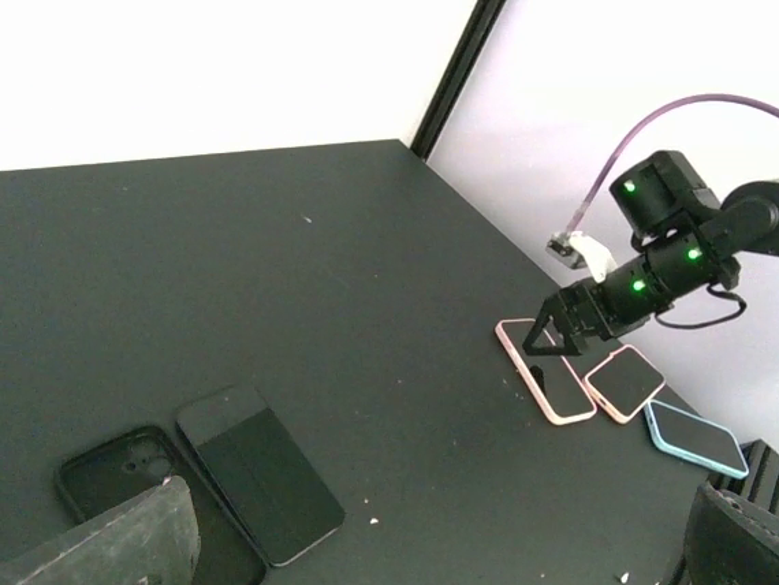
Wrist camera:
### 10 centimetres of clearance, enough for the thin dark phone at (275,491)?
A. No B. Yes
B

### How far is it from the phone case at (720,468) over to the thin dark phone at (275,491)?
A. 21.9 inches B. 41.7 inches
A

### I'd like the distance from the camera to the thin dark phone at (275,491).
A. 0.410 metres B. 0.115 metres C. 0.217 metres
A

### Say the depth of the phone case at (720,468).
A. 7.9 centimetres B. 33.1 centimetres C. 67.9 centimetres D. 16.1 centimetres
C

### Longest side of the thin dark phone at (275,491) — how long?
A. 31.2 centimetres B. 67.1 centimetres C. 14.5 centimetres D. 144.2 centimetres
C

